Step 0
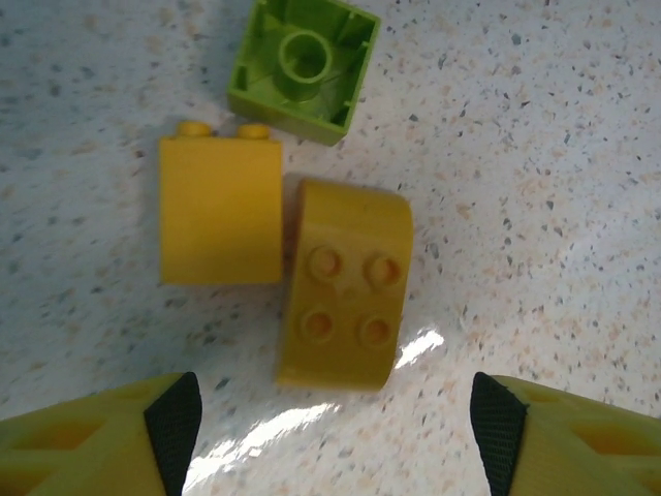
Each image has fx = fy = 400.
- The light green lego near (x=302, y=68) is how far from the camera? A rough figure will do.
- 4 in
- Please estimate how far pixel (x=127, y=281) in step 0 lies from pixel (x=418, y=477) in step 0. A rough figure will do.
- 5 in
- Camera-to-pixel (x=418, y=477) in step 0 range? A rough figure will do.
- 5 in
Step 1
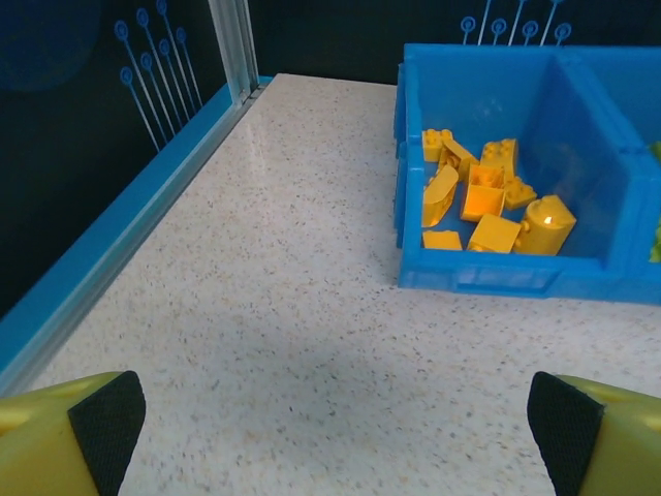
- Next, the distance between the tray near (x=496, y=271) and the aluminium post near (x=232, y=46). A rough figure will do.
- 20 in
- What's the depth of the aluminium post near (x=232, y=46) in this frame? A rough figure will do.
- 23 in
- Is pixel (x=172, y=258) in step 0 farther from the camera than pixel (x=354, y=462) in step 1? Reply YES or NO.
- NO
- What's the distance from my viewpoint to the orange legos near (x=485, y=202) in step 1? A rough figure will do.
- 14 in
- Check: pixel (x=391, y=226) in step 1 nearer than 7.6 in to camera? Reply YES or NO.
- NO
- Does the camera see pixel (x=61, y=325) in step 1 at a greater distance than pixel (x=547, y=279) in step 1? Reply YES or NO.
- YES
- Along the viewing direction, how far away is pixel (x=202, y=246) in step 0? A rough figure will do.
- 4 in
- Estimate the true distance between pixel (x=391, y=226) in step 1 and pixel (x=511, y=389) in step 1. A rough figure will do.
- 7 in
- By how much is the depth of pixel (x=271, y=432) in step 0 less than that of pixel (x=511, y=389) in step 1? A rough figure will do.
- 6 in
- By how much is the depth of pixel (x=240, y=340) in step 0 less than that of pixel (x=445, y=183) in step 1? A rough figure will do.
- 10 in
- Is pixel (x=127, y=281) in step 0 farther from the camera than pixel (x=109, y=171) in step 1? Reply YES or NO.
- NO
